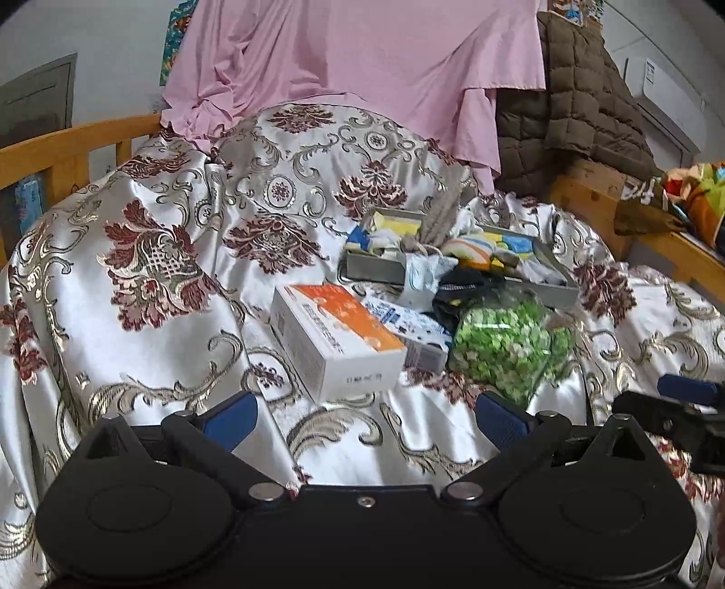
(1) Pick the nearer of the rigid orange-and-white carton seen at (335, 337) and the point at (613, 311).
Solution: rigid orange-and-white carton seen at (335, 337)
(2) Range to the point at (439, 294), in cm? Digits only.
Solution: 36.8
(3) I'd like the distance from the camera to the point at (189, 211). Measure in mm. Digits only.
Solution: 378
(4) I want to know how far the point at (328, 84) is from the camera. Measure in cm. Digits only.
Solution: 92.0
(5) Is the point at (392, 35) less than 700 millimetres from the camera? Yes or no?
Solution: no
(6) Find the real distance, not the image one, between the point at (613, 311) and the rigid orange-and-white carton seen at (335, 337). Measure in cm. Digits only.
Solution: 46.3
